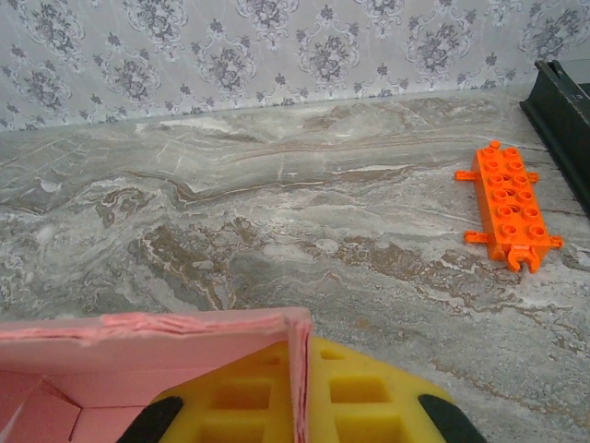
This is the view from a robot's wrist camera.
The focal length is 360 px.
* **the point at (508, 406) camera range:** 18.3 centimeters
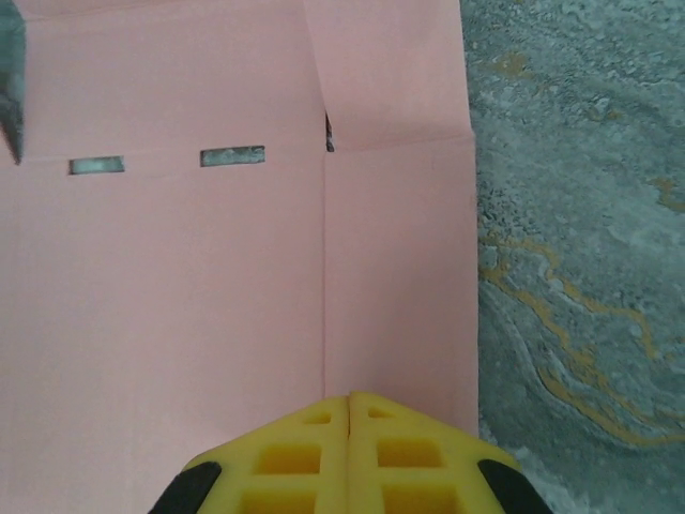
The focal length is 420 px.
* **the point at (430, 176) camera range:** 10.4 centimeters
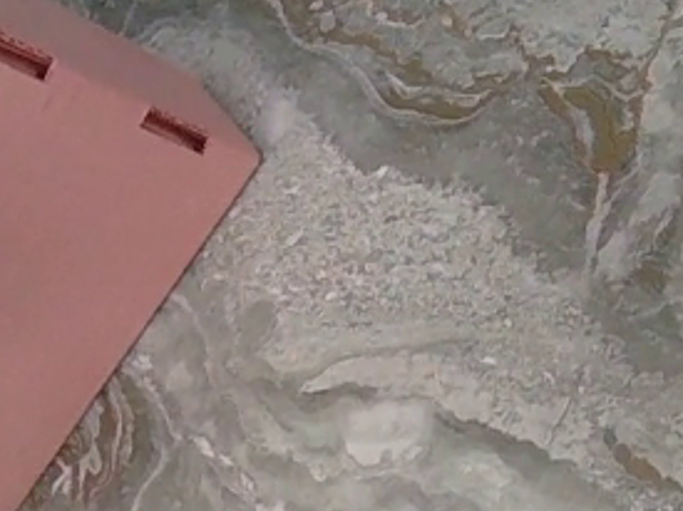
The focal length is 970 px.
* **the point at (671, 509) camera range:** 18.1 centimeters
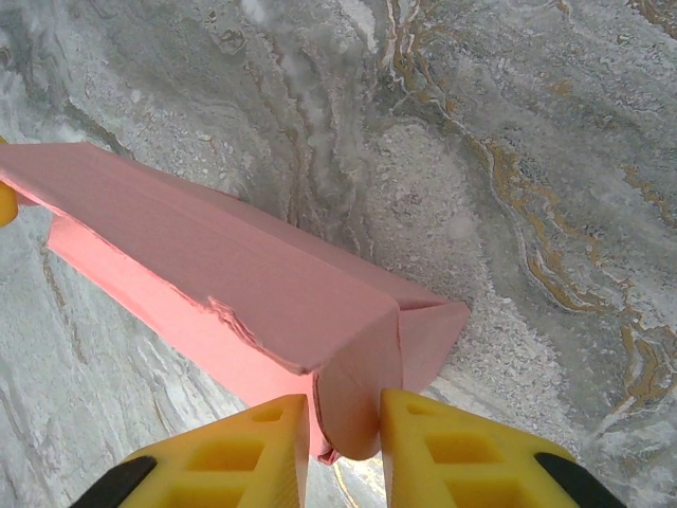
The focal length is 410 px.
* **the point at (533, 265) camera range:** 18.1 centimeters
